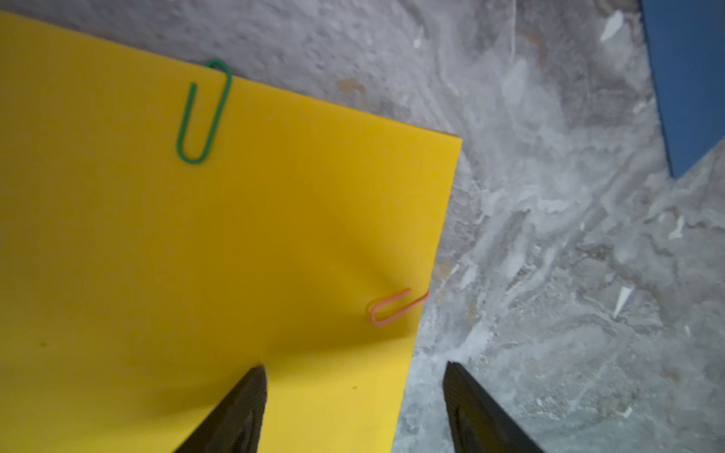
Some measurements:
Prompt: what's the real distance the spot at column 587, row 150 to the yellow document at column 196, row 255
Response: 16.1 cm

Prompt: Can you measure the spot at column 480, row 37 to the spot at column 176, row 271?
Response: 12.4 cm

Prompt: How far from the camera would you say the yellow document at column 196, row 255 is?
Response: 7.7 cm

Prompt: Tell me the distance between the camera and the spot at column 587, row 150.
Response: 11.3 cm

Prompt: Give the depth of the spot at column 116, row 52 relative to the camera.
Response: 6.4 cm

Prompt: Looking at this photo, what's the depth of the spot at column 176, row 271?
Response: 7.6 cm

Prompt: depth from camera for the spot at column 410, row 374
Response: 11.5 cm

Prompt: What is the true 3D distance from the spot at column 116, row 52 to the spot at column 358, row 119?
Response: 6.4 cm

